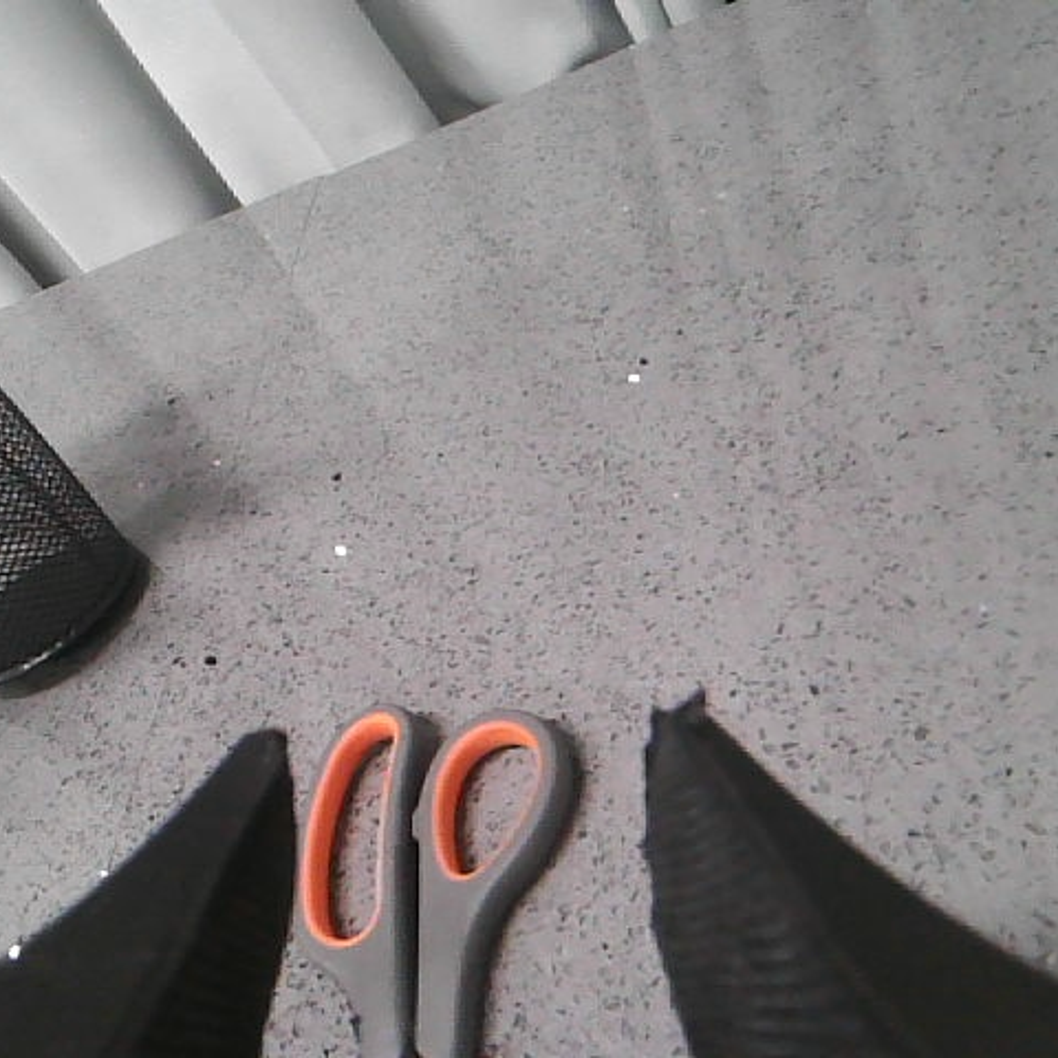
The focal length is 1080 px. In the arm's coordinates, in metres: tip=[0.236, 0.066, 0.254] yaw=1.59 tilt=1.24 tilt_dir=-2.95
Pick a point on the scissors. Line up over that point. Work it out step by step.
Scissors: at (415, 968)
Spot straight below the gripper: below the image
Offset right in the image ≈ -0.083 m
Offset up in the image ≈ 0.053 m
Image right, in the arm's axes = (cos(yaw), sin(yaw)) = (cos(1.59), sin(1.59)) = (-0.019, 1.000)
Image up, in the arm's axes = (-sin(yaw), cos(yaw)) = (-1.000, -0.019)
Move = offset right × image right + offset up × image up = -0.083 × (-0.019, 1.000) + 0.053 × (-1.000, -0.019) = (-0.051, -0.084) m
Goal = tip + move = (0.236, 0.066) + (-0.051, -0.084) = (0.185, -0.018) m
Length of the move = √((-0.051)² + (-0.084)²) = 0.098 m
Lined up to begin with (within 0.02 m)? 0.098 ≥ 0.02, so no
